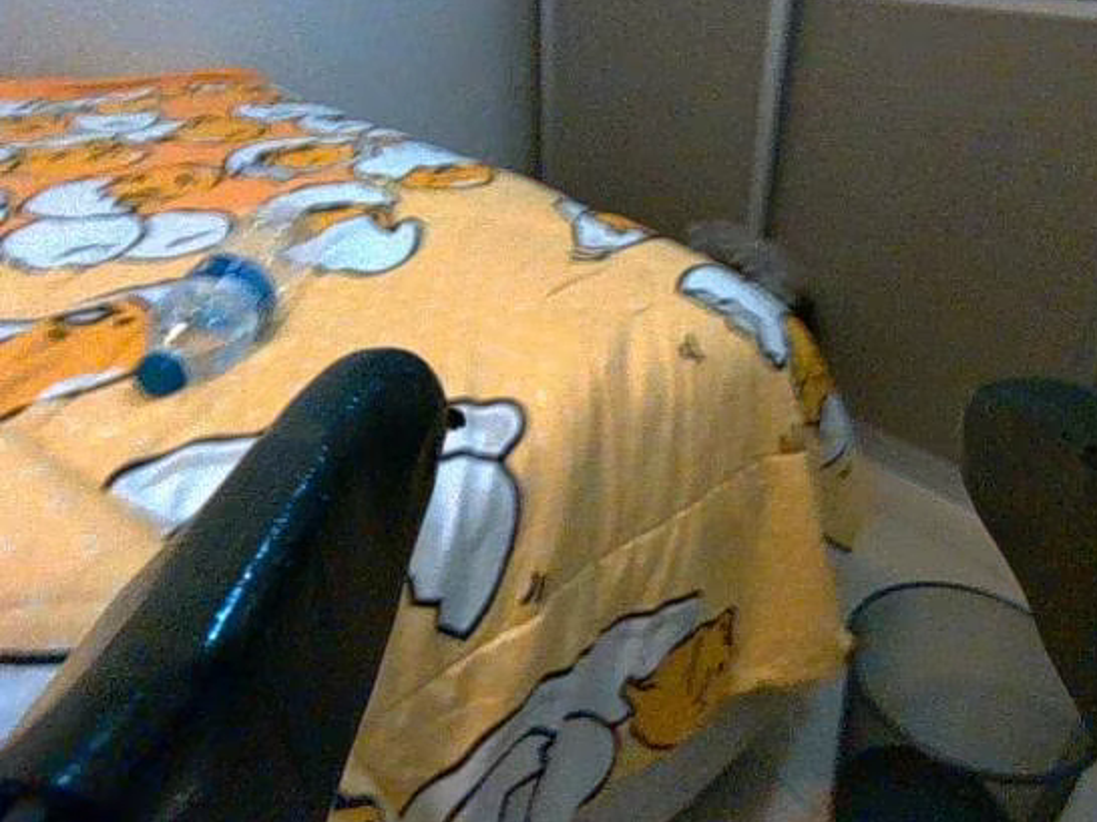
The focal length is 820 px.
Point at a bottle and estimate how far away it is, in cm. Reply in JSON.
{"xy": [207, 322], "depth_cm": 53.8}
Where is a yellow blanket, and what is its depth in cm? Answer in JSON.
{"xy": [617, 567], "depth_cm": 59.0}
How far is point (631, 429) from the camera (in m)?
0.593
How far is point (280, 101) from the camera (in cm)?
127.9
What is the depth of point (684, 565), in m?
0.639
